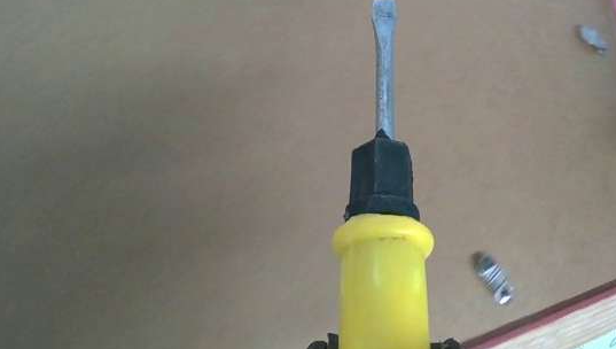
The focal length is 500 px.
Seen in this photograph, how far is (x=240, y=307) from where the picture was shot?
0.155 m

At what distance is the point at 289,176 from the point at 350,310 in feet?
0.296

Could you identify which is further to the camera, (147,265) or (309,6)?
(309,6)

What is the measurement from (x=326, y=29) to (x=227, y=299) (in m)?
0.102

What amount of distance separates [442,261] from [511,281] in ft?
0.116

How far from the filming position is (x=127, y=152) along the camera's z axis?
0.154 m

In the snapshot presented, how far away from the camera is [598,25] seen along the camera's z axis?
248mm

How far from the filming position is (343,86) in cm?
18.3

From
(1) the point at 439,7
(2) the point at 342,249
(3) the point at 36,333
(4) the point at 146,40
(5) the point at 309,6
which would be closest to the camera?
(2) the point at 342,249

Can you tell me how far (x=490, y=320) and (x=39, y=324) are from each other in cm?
15.4

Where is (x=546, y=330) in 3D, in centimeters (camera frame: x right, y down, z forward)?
(10.2, 6.6, 19.8)

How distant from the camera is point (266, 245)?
0.530 feet

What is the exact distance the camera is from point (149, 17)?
16.4cm

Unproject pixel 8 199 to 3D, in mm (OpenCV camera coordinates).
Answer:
(-79, 7, 143)

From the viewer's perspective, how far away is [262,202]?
16.4 centimetres

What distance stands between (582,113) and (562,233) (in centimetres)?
6.4

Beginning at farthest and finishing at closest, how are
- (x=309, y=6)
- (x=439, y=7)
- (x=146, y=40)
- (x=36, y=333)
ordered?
(x=439, y=7), (x=309, y=6), (x=146, y=40), (x=36, y=333)

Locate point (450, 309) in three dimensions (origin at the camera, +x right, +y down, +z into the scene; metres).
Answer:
(0.055, 0.052, 0.186)

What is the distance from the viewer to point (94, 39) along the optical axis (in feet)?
0.518

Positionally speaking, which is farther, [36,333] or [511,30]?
[511,30]

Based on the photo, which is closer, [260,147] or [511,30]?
[260,147]

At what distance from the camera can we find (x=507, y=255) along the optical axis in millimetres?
200

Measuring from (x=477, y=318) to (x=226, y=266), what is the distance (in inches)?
4.02
